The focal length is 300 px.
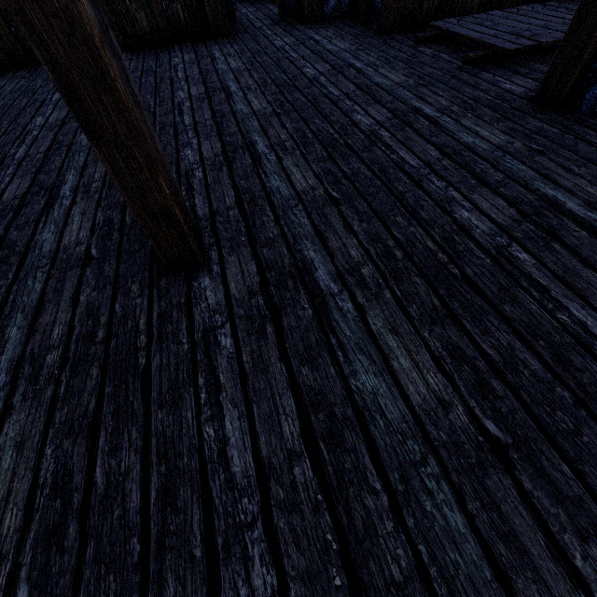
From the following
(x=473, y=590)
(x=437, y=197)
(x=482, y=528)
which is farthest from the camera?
(x=437, y=197)

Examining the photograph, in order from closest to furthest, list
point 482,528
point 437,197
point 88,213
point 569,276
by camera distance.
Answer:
point 482,528
point 569,276
point 437,197
point 88,213

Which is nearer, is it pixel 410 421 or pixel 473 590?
pixel 473 590

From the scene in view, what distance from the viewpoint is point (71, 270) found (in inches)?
87.7

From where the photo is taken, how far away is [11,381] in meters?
1.70

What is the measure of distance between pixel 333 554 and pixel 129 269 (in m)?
2.10

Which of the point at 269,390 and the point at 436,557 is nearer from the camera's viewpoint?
the point at 436,557

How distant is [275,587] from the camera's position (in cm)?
109

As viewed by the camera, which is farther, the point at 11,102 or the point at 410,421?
the point at 11,102

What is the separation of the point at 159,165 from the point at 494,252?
215 cm

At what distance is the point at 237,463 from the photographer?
4.42ft

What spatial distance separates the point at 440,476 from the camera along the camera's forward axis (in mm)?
1260

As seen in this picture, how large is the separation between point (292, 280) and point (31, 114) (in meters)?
5.25

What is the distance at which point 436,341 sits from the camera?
1646 mm

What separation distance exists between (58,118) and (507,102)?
586 cm

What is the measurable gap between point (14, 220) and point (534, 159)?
15.5ft

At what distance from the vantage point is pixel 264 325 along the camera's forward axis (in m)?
1.80

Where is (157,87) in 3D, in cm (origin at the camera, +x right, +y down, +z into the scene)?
(-224, -335, 474)

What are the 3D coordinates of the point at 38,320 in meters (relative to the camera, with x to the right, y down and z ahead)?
(-1.70, 0.14, 1.95)

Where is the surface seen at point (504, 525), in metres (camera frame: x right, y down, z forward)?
(0.79, 0.87, 1.15)

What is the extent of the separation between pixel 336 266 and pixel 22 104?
6.03 metres

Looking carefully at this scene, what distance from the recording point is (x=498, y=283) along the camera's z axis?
6.11 ft

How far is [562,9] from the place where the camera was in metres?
5.09
